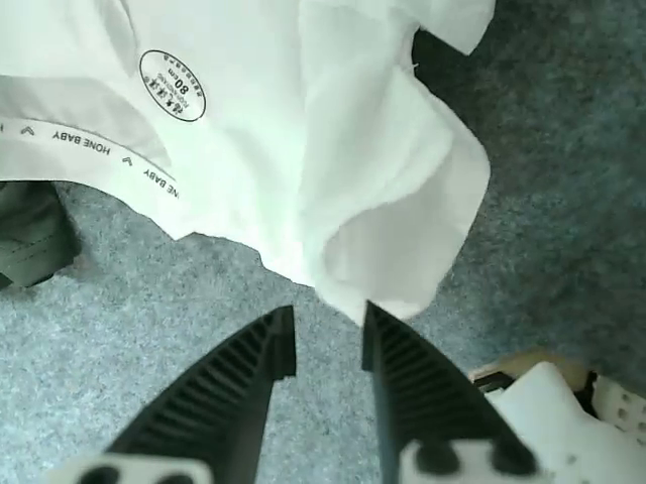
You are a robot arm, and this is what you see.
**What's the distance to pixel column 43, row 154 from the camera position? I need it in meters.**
~0.224 m

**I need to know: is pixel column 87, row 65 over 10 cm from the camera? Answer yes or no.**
yes

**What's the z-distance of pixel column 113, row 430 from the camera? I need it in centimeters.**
~27.7 cm

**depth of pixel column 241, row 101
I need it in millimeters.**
~202 mm

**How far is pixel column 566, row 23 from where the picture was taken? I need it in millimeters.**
~182 mm

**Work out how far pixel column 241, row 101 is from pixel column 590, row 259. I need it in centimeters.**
~16.9 cm

